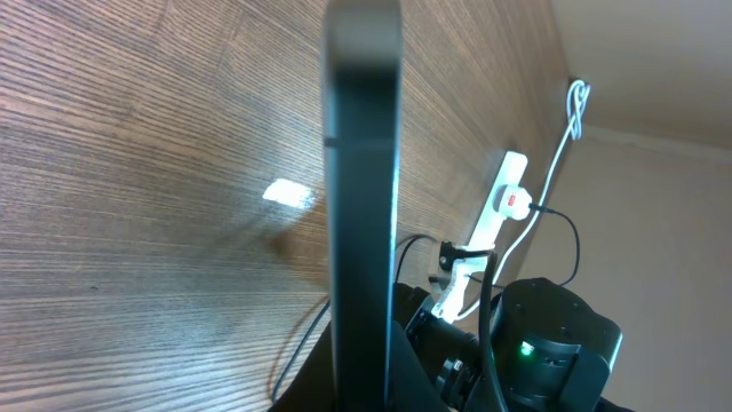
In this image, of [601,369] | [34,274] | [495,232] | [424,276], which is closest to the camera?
[34,274]

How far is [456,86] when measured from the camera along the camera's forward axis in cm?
42.9

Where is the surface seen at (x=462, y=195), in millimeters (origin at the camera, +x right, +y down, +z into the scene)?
(138, -18, 536)

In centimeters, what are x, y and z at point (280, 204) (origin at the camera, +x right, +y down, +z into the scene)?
(-6.7, -0.2, 28.8)

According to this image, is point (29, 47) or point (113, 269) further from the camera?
point (113, 269)

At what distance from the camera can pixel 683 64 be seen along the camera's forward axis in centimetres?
58.5

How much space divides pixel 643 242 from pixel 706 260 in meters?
0.110

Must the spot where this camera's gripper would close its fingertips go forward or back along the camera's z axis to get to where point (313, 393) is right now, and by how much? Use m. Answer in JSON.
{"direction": "back", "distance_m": 0.036}

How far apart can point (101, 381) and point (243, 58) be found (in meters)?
0.218

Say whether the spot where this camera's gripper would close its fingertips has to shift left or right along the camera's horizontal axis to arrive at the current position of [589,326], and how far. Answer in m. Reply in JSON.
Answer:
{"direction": "right", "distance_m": 0.137}

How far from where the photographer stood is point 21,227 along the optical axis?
174mm

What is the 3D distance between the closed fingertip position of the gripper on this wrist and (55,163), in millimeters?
177

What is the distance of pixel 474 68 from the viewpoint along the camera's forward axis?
0.445 m

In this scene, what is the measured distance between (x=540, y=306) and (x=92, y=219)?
10.51 inches

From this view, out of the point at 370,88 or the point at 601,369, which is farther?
the point at 601,369

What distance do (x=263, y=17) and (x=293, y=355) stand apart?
29.4cm

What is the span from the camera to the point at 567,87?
76.6 centimetres

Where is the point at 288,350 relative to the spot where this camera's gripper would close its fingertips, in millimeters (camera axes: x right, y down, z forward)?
(-73, 103, 257)

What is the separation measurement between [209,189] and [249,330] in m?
0.132

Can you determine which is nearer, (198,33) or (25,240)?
(25,240)

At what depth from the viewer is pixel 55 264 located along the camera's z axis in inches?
7.43

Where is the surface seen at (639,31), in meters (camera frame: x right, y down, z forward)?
(0.408, -0.262, 0.547)

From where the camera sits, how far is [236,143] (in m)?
0.244

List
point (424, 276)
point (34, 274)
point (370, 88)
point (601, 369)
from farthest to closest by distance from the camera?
point (424, 276) > point (601, 369) > point (34, 274) > point (370, 88)

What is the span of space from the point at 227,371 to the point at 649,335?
0.880 m

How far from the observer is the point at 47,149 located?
172 mm

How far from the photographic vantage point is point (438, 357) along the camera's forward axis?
0.947 ft
